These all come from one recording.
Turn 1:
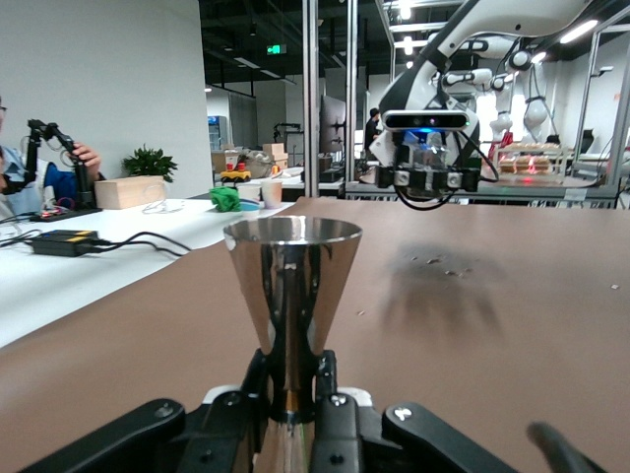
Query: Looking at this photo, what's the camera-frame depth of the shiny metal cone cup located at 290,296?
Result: roughly 11.4 cm
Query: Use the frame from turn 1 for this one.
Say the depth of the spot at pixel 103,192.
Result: roughly 127.6 cm
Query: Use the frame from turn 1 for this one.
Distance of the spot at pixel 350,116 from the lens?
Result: roughly 186.1 cm
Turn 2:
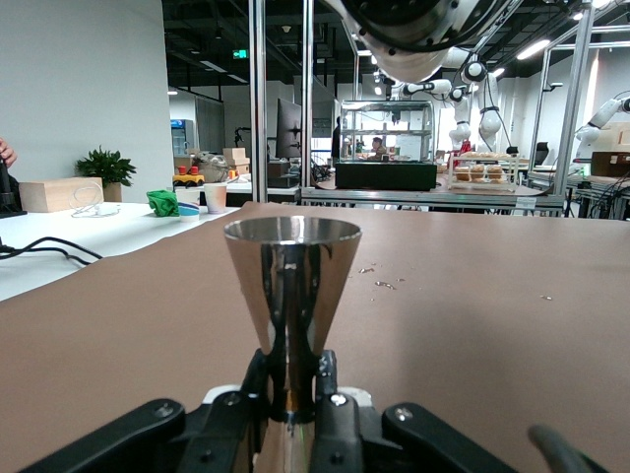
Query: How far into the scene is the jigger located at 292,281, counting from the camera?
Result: roughly 11.1 cm
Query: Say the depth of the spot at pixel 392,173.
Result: roughly 184.4 cm
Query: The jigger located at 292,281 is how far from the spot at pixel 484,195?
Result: roughly 182.1 cm
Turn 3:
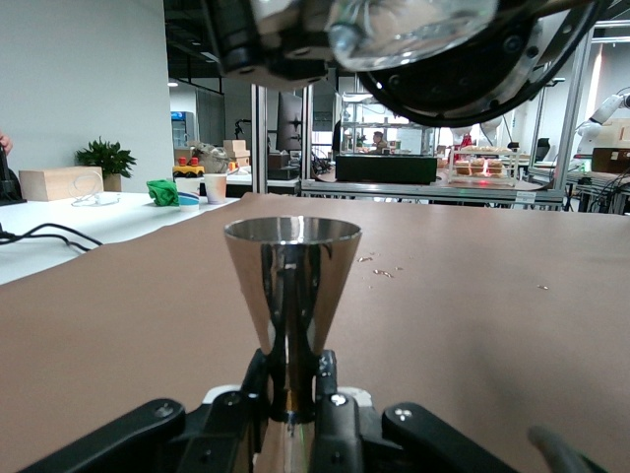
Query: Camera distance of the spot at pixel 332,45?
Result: roughly 18.7 cm
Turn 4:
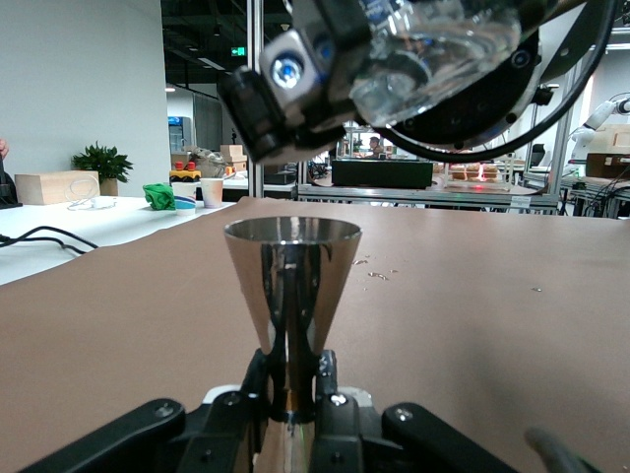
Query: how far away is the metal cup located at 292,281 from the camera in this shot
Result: roughly 11.1 cm
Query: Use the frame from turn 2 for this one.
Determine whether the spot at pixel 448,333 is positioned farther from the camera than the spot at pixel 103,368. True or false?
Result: true
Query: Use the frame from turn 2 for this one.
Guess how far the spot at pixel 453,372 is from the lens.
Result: roughly 33.0 cm
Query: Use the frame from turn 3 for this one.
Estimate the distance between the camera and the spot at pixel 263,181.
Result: roughly 128.5 cm
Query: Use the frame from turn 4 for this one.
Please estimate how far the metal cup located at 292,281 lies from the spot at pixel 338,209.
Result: roughly 105.4 cm
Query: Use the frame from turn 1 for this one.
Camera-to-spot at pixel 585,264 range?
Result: roughly 62.7 cm
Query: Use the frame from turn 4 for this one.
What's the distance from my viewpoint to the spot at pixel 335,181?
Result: roughly 187.1 cm
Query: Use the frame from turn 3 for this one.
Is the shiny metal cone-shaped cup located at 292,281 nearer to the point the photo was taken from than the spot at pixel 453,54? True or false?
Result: true
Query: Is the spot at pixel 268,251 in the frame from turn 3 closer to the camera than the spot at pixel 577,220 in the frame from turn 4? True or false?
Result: true
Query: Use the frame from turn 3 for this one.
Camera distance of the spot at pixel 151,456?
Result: roughly 10.5 cm
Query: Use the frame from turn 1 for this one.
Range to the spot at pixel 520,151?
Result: roughly 198.8 cm
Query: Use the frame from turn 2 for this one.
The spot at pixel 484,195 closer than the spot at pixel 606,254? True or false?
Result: false
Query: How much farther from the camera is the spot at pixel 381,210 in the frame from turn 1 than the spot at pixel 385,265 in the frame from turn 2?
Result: 50.5 cm
